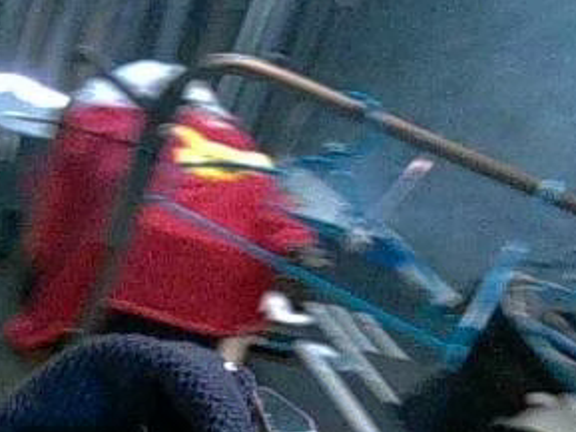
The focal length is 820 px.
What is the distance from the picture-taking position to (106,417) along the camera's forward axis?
93mm

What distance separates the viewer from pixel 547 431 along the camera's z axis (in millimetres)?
946

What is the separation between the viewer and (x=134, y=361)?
0.089 metres

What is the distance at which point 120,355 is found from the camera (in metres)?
0.090
